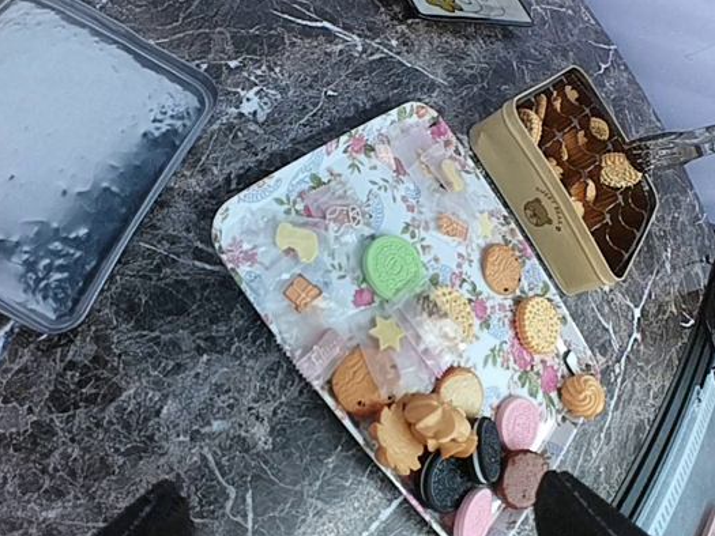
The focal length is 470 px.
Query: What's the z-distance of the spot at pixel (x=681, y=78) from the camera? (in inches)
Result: 26.2
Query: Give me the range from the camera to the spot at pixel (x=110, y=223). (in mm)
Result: 231
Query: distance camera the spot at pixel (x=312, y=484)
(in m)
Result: 0.250
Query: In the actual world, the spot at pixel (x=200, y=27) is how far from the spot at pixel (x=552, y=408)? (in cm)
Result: 40.1
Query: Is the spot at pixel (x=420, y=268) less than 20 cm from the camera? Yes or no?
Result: no
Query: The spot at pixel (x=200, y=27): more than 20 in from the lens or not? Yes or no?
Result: no
